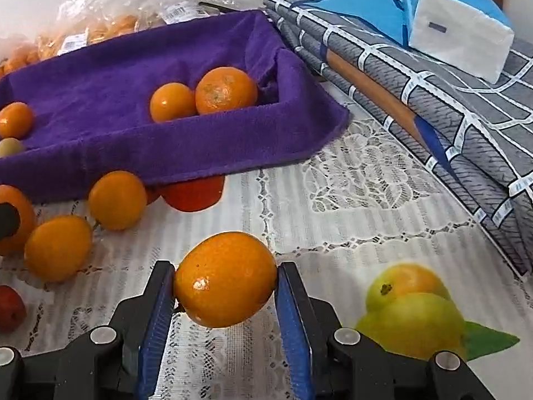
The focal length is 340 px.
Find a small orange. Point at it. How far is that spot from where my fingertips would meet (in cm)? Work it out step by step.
Where the fingertips would meet: at (228, 278), depth ≈ 12.9 cm
Small orange: at (226, 278), depth ≈ 10.2 cm
Forward = object depth - fingertip depth = 10.2 - 12.9 = -2.7 cm
Right of the fingertips ≈ -0.1 cm
Down from the fingertips ≈ -0.8 cm
Distance = sqrt(forward^2 + right^2 + down^2) = sqrt((-2.7)^2 + (-0.1)^2 + (-0.8)^2) = 2.8 cm
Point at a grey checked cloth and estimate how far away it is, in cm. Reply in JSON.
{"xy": [503, 148], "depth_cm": 12.3}
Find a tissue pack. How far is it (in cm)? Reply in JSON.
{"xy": [454, 23], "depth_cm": 19.5}
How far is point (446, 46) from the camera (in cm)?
21.3
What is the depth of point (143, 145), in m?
0.19
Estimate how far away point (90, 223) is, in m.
0.19
